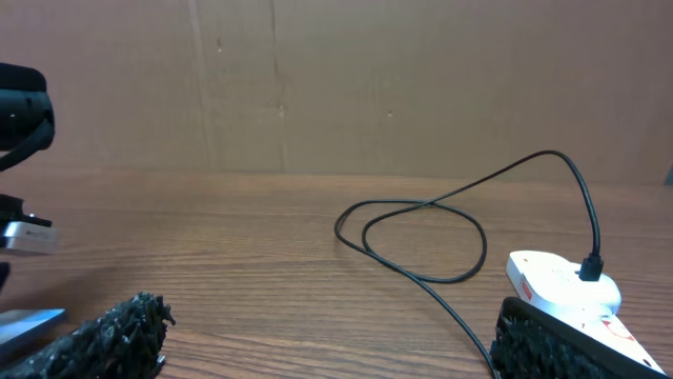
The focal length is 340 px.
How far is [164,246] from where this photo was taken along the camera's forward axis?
43.8 cm

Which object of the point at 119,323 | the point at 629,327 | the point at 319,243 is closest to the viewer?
the point at 119,323

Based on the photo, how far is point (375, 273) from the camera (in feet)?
1.265

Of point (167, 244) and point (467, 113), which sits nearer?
point (167, 244)

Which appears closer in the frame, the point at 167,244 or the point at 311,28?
the point at 167,244

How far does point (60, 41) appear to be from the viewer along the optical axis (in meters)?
0.602

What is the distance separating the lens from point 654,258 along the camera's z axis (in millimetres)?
400

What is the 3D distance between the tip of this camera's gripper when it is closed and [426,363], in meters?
0.231

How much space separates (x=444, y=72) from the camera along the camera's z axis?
1.789 feet

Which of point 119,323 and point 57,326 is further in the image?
point 57,326

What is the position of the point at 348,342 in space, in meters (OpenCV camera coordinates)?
(0.013, 0.137, 0.303)

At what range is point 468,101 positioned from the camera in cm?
55.9

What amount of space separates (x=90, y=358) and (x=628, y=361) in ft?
0.332

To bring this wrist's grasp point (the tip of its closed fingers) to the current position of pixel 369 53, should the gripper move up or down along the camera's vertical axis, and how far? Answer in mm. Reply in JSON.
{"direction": "up", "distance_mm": 252}

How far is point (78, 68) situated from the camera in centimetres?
61.9

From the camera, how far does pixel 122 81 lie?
61.8 centimetres

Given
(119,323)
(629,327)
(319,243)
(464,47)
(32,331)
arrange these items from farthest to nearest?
(464,47) → (319,243) → (629,327) → (32,331) → (119,323)

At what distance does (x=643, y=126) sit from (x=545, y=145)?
0.144 meters

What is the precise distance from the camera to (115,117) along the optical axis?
0.649 m

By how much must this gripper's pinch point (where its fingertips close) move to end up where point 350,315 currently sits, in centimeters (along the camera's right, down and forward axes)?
(1.7, 8.9, 23.7)

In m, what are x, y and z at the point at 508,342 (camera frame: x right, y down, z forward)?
(0.046, 0.041, 0.090)

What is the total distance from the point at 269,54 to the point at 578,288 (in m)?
0.522

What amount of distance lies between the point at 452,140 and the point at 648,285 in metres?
0.321

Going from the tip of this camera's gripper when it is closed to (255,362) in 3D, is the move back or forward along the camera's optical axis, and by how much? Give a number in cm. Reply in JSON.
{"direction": "forward", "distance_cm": 19.1}

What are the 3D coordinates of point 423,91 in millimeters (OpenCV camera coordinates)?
(148, -160, 561)

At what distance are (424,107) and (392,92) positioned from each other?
2.34 inches

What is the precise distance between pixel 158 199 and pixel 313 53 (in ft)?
1.151
